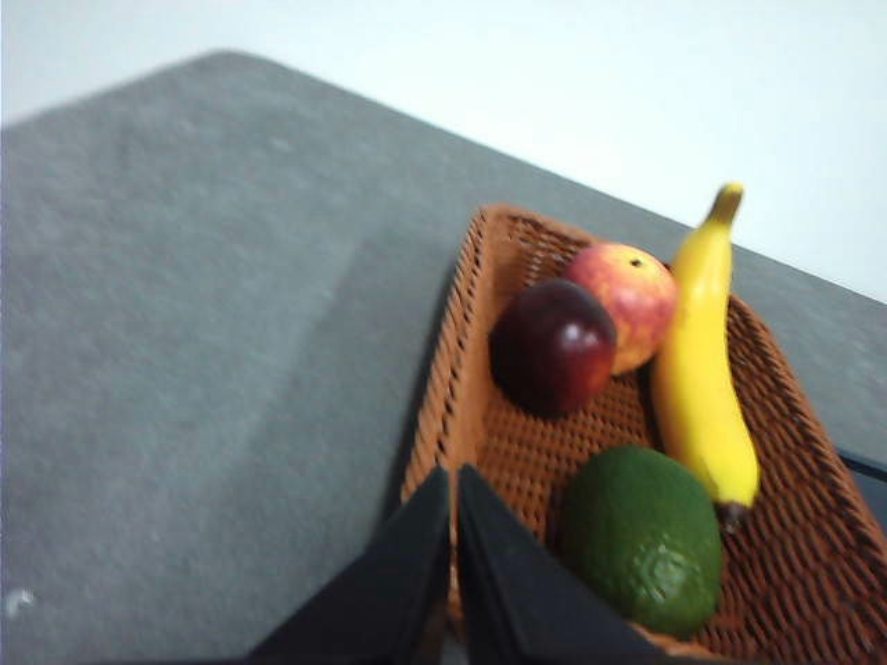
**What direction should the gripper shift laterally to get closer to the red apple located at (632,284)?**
right

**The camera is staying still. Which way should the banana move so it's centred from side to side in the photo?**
left

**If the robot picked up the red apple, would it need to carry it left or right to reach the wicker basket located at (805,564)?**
right

